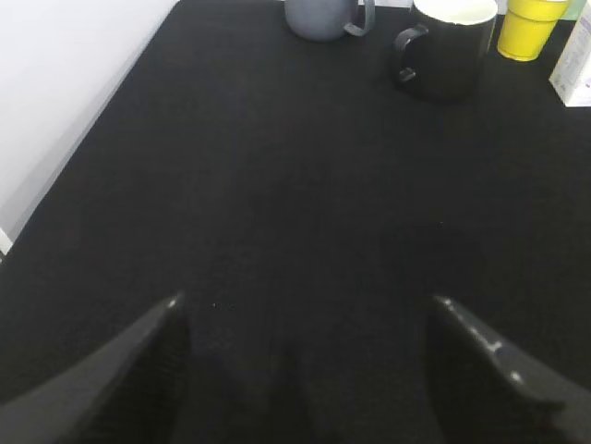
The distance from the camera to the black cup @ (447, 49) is 17.3 inches.
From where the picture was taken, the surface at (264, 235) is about 14.0 inches away.
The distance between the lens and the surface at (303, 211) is 14.6 inches.
